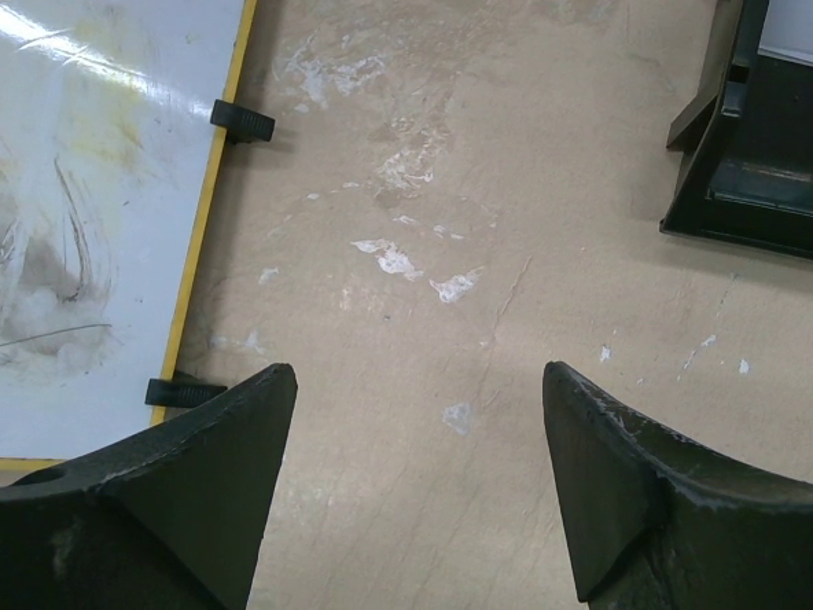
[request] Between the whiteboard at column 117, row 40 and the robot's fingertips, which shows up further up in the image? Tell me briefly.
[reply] In the image, the whiteboard at column 117, row 40 appears further up.
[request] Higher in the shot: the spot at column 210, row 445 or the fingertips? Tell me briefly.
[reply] In the shot, the fingertips appear higher than the spot at column 210, row 445.
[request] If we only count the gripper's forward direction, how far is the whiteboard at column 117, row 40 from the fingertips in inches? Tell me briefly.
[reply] About 7.3 inches, forward only.
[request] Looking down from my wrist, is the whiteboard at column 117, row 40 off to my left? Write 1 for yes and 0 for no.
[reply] 1
